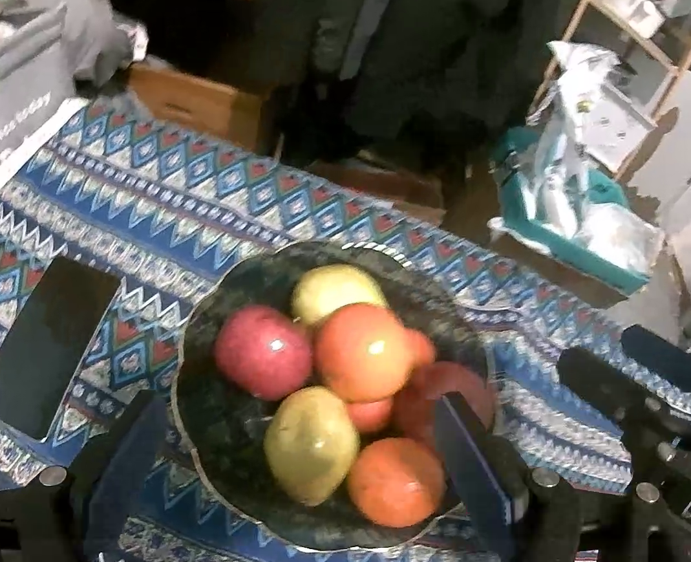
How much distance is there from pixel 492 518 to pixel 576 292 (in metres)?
0.722

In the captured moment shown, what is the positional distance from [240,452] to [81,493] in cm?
22.9

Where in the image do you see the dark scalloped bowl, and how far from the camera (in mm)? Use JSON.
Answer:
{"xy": [230, 498], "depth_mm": 222}

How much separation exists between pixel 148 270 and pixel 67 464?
185mm

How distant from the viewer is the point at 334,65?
55.9 centimetres

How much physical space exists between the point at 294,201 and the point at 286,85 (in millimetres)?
309

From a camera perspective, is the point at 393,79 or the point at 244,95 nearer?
the point at 393,79

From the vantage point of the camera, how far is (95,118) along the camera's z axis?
37.1 cm

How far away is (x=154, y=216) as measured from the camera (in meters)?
0.351

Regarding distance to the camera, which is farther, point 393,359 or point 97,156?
point 97,156

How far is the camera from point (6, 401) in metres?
0.210

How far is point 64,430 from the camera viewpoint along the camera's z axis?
226 millimetres

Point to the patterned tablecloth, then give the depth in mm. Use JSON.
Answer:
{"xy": [183, 213], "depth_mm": 365}

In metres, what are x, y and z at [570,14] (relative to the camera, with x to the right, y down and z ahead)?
(0.471, -0.526, 0.566)

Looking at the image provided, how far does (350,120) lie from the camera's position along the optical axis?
0.579 metres

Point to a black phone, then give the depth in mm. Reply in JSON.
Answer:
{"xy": [48, 346], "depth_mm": 248}

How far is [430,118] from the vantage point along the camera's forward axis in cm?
66.3

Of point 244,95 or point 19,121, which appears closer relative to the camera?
point 19,121

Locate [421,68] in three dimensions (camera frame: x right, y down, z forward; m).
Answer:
(0.118, -0.308, 0.516)

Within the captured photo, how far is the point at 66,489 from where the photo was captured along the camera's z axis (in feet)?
0.195
